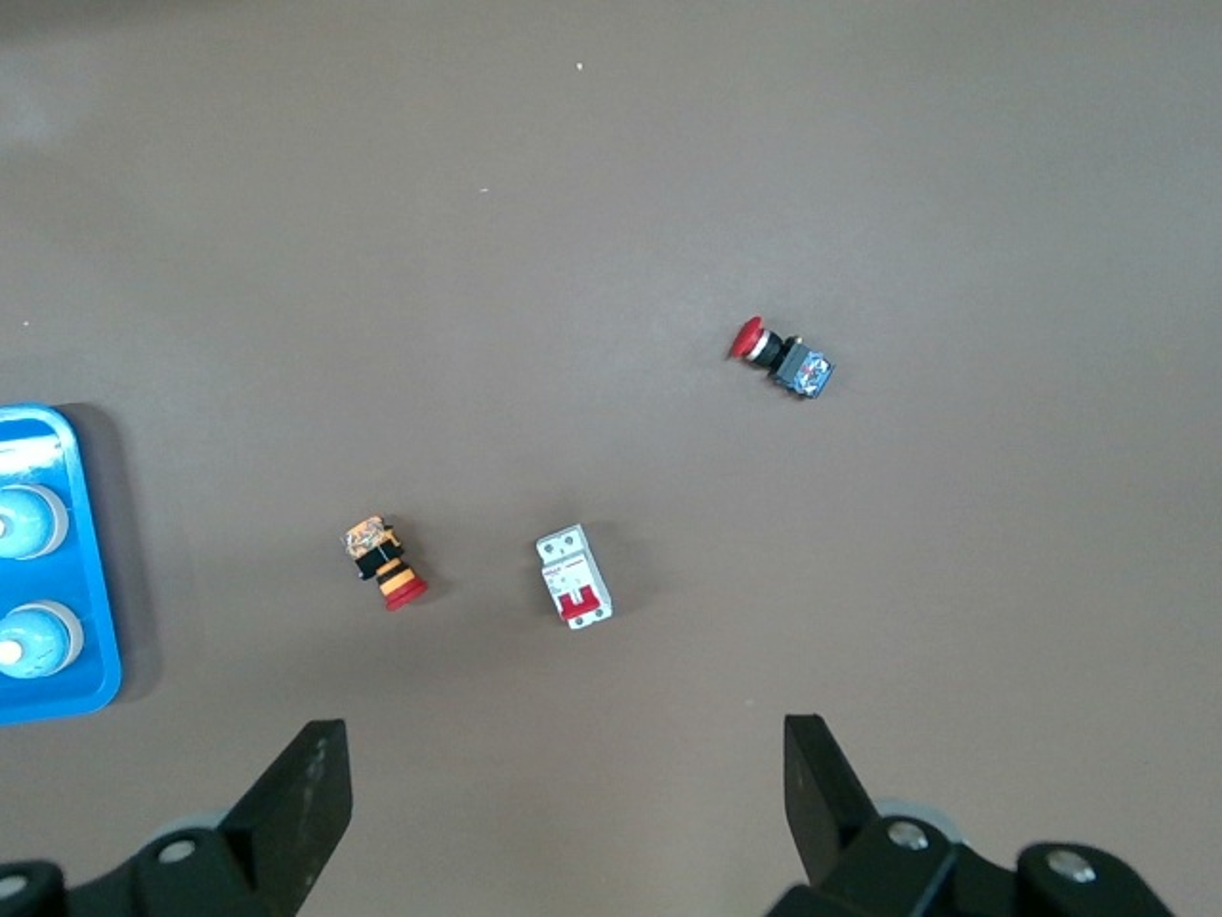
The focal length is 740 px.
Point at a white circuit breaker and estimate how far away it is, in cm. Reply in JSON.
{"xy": [569, 572], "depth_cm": 57.2}
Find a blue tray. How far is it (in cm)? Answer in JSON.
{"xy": [41, 453], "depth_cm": 62.5}
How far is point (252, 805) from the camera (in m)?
0.115
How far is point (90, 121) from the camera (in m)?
0.607
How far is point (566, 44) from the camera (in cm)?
60.1
